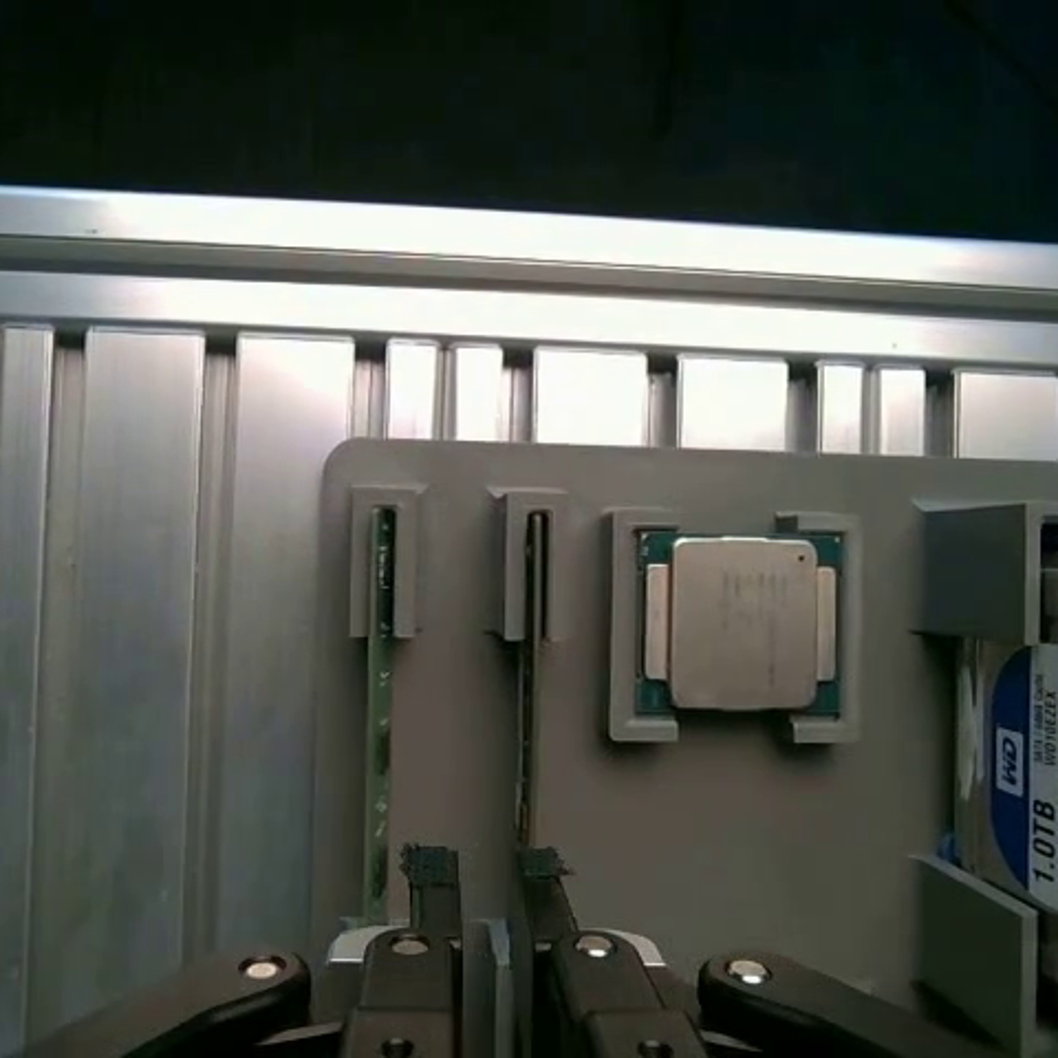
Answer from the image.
The blue label near <1010, 706> has a depth from the camera of 204 millimetres.
The square silver processor near <741, 594> lies at roughly 214 millimetres from the camera.
Side to side, the width of the square silver processor near <741, 594> is about 37 millimetres.
